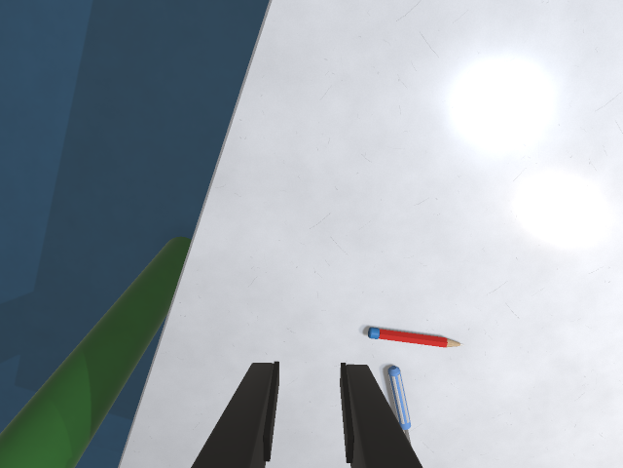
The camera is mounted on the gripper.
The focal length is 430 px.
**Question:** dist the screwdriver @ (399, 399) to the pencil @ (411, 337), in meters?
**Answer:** 0.063

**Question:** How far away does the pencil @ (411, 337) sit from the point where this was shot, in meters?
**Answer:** 0.370

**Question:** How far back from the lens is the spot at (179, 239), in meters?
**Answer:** 1.033

